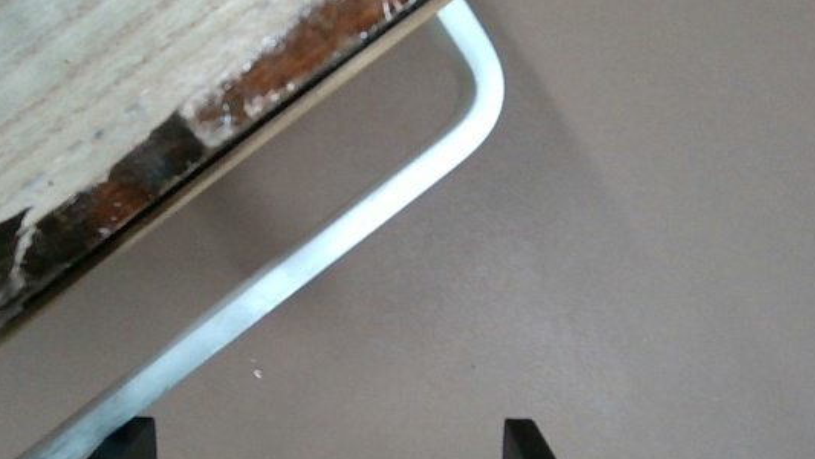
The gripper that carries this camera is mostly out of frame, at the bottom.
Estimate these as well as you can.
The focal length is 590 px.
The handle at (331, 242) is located 62mm from the end effector's fingertips.
